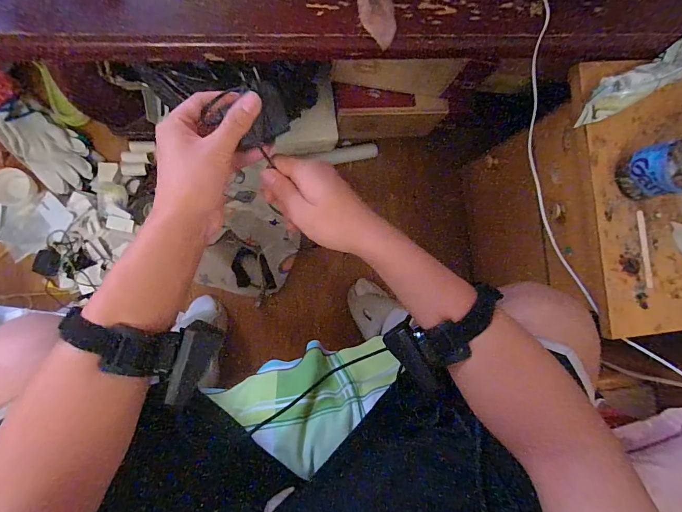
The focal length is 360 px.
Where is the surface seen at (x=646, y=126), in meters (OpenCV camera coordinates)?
(0.440, -0.185, 0.522)

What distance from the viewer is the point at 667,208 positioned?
51.9cm

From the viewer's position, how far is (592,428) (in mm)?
279

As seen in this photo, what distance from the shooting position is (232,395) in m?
0.57

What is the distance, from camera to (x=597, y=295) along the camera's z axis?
21.05 inches

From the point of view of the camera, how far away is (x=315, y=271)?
2.944ft

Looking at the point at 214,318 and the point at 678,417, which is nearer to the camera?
the point at 678,417

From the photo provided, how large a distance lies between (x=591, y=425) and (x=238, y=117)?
1.248ft

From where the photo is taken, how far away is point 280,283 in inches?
35.12

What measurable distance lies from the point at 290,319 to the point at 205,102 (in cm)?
65.6

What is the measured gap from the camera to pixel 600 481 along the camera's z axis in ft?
0.85

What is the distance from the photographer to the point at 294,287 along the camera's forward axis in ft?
2.96

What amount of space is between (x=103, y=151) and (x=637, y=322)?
1.12 metres

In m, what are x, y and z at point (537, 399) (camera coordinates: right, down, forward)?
(0.163, 0.119, 0.297)

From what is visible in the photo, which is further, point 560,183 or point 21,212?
point 21,212

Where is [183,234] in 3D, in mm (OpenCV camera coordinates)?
(-133, -18, 301)

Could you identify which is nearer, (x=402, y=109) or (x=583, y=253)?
(x=583, y=253)

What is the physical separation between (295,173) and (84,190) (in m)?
0.75

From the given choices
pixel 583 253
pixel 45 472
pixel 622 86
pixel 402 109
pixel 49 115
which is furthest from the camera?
pixel 49 115

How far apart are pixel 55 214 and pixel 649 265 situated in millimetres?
1173

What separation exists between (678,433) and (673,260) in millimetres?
254

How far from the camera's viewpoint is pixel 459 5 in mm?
465

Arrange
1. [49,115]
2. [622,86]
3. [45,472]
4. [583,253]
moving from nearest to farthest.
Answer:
[45,472]
[622,86]
[583,253]
[49,115]
